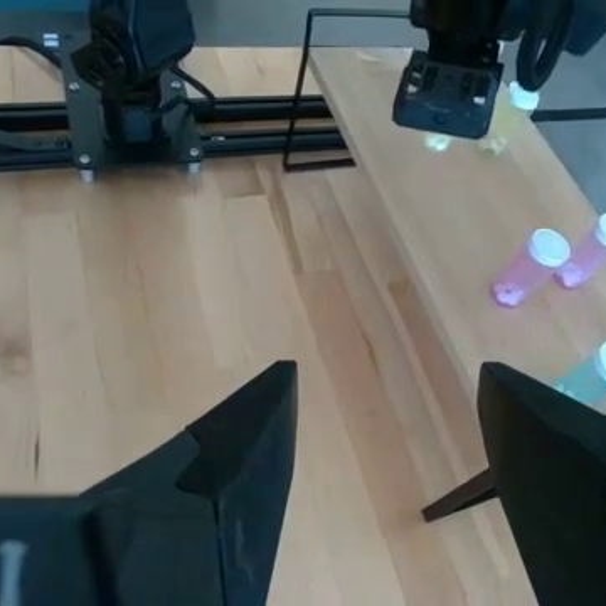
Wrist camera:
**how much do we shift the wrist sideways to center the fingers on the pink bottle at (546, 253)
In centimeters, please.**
12.5 right

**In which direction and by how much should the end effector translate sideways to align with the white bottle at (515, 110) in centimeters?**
13.8 right

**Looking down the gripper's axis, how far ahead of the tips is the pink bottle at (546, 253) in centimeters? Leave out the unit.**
24.2

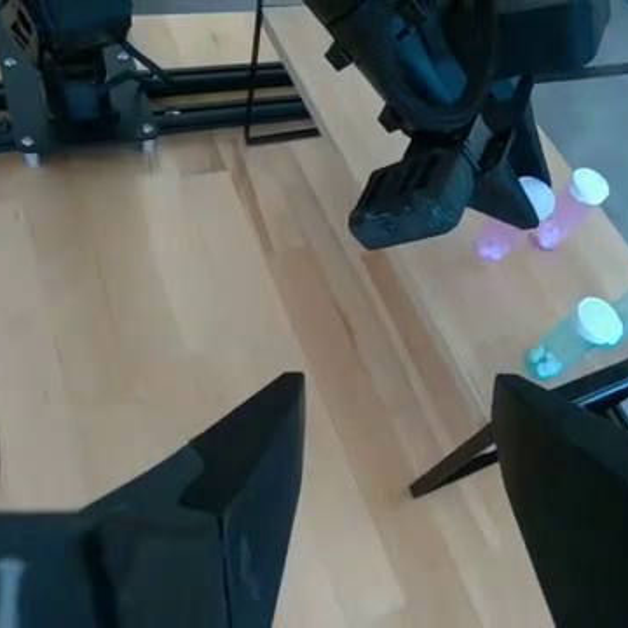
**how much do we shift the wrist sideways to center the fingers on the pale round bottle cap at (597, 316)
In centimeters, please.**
13.4 right

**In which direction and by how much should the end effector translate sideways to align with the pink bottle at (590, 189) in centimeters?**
15.5 right

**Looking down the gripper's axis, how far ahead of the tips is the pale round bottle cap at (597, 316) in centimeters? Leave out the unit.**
20.3

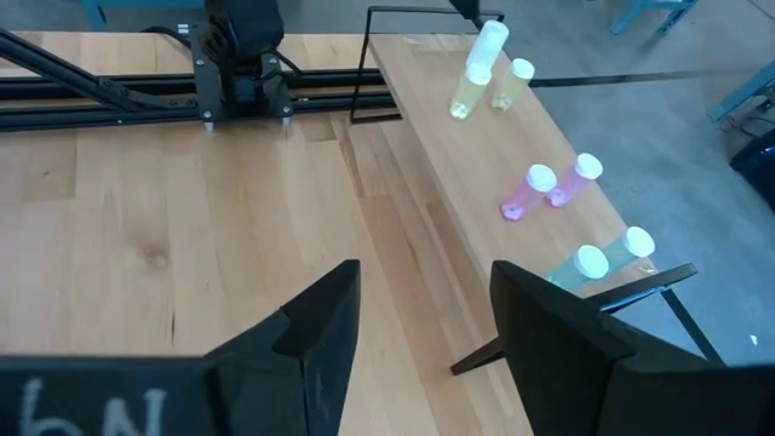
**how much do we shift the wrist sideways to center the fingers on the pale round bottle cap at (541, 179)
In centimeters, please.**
12.8 right

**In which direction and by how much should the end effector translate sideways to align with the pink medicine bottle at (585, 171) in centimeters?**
18.1 right

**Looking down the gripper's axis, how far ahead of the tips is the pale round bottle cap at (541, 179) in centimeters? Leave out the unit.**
24.4

